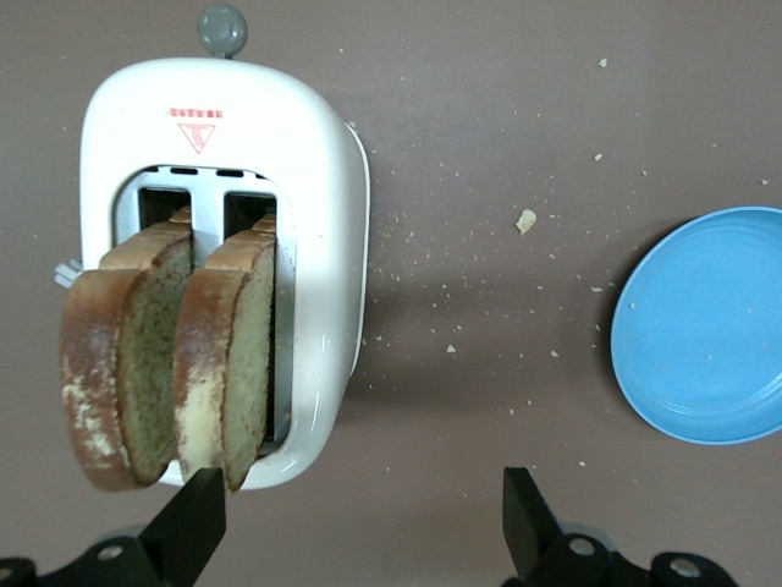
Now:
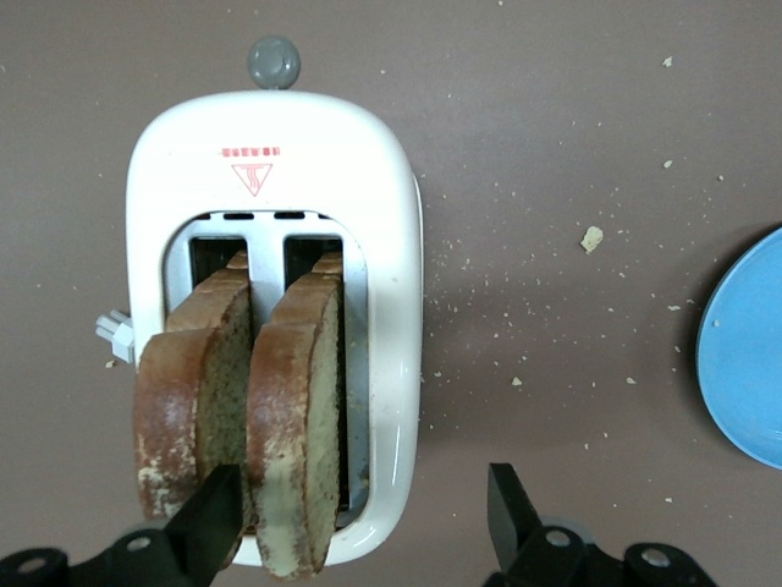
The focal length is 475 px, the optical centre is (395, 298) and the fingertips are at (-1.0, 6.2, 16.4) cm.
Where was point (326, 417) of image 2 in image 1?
[253, 360]
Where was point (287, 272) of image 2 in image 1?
[227, 225]
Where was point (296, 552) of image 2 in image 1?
[212, 467]
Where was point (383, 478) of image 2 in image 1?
[304, 413]
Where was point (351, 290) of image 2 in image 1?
[283, 245]
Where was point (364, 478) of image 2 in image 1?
[287, 412]
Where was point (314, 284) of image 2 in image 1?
[250, 239]
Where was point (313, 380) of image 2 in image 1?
[238, 320]
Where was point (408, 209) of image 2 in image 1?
[338, 177]
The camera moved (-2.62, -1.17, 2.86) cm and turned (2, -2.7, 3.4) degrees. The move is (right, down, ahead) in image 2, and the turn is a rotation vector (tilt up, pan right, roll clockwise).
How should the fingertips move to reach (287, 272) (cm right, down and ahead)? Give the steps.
Match in image 1: (227, 225)
Lens distortion: small
With the camera's turn undone = (227, 225) rotated by (-2, 2.7, -3.4) degrees = (249, 252)
Disparity in x = 249 − 287 = -38 px
Pixels from centre = 249 − 395 = -146 px
Depth = (focal length × move right − pixels from centre × move ahead) ÷ disparity = (475 × (-2.62) − (-146) × 2.86) ÷ (-38) = (-1244.5 − (-417.56)) ÷ (-38) = -826.94 ÷ (-38) = 21.8 cm
Right of the camera = (x − centre x) × depth ÷ focal length = (287 − 395) × 21.8 ÷ 475 = -5.0 cm
Down from the camera = (y − centre y) × depth ÷ focal length = (272 − 298) × 21.8 ÷ 475 = -1.2 cm
From the fingertips = (right, down, depth) − fingertips = (-5.0, -1.2, 21.8) − (-1.0, 6.2, 16.4) = (-4.0, -7.4, 5.4) cm
If I closed now, would that point be between the fingertips? no
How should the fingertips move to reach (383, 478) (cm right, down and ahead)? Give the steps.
Match in image 1: (304, 413)
Lens distortion: small
With the camera's turn undone = (304, 413) rotated by (-2, 2.7, -3.4) degrees = (334, 434)
Disparity in x = 334 − 383 = -49 px
Pixels from centre = 334 − 395 = -61 px
Depth = (focal length × move right − pixels from centre × move ahead) ÷ disparity = (475 × (-2.62) − (-61) × 2.86) ÷ (-49) = (-1244.5 − (-174.46)) ÷ (-49) = -1070.04 ÷ (-49) = 21.8 cm
Right of the camera = (x − centre x) × depth ÷ focal length = (383 − 395) × 21.8 ÷ 475 = -0.6 cm
Down from the camera = (y − centre y) × depth ÷ focal length = (478 − 298) × 21.8 ÷ 475 = 8.3 cm
From the fingertips = (right, down, depth) − fingertips = (-0.6, 8.3, 21.8) − (-1.0, 6.2, 16.4) = (0.4, 2.1, 5.4) cm
If I closed now, would that point be between the fingertips? no
